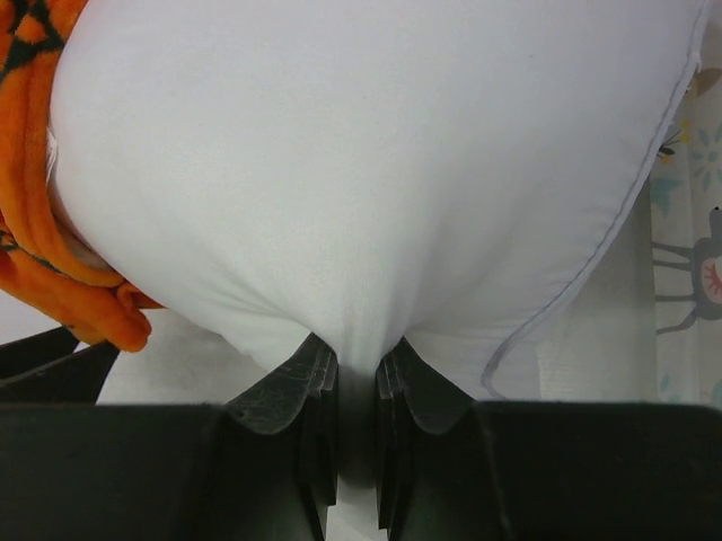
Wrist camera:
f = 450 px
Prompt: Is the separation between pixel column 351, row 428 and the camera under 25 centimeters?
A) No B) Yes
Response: B)

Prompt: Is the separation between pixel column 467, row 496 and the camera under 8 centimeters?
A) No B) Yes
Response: B)

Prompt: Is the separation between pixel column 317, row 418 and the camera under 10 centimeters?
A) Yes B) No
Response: A)

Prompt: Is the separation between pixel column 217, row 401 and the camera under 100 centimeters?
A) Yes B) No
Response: A)

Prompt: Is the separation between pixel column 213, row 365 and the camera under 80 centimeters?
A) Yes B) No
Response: A)

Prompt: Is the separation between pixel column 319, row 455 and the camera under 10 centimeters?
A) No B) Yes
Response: B)

